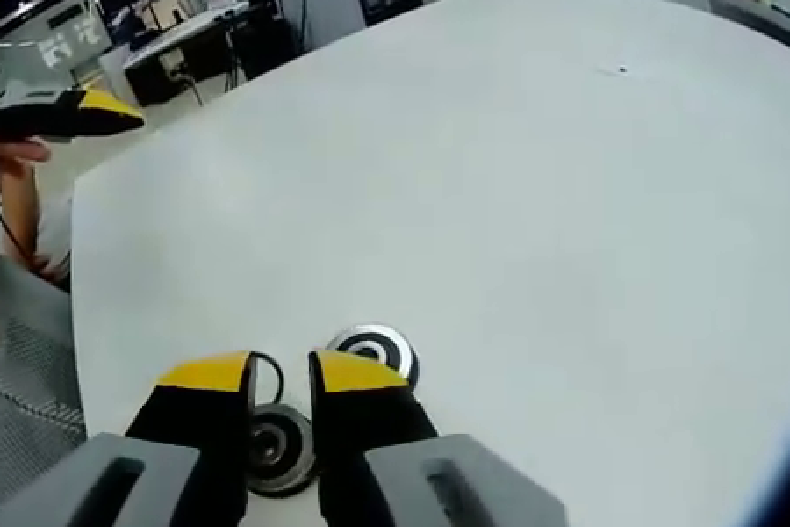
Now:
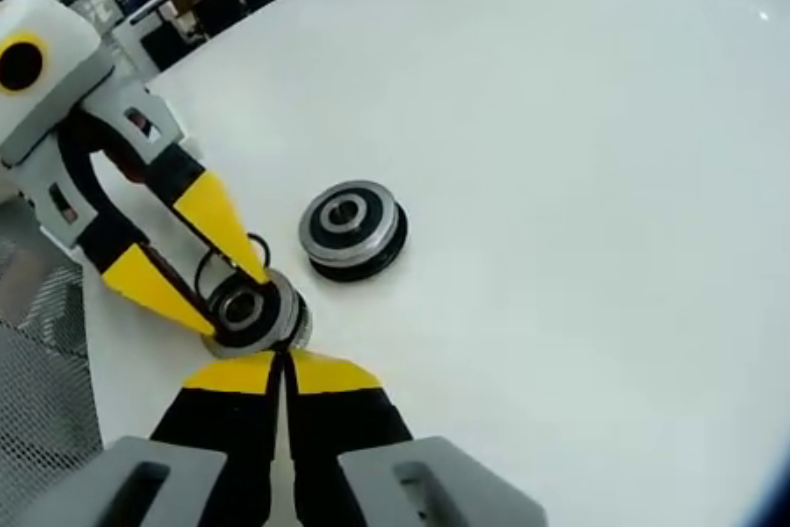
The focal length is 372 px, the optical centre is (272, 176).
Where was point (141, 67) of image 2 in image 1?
[121, 96]
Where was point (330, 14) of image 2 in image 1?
[333, 99]
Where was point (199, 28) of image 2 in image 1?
[183, 68]
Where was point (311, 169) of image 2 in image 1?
[319, 289]
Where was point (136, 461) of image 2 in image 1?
on the gripper
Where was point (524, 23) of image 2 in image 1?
[530, 141]
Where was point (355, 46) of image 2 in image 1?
[361, 145]
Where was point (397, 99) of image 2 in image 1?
[405, 220]
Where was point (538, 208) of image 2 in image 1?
[530, 352]
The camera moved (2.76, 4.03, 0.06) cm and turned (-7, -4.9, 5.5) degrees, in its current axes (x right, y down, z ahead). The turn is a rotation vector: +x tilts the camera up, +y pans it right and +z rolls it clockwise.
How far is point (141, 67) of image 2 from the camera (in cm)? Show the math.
Same point in image 1: (121, 96)
Lens distortion: too large to triangulate
Depth ~ 398.6 cm
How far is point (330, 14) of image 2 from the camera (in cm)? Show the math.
Same point in image 1: (333, 99)
Lens distortion: too large to triangulate
Depth ~ 40.7 cm
